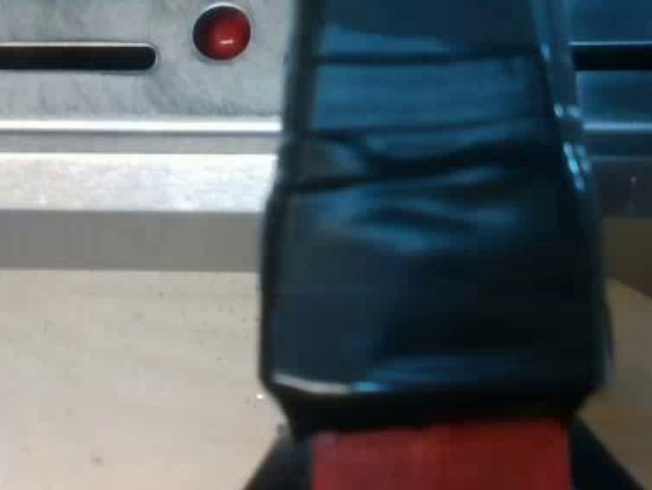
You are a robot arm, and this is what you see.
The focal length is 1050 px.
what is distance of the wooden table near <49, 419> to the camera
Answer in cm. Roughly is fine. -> Somewhere near 25 cm.
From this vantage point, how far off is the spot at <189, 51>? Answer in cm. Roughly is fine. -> Roughly 20 cm from the viewpoint.
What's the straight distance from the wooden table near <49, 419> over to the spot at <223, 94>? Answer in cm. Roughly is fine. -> About 10 cm apart.
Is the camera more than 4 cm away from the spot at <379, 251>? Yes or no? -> Yes.
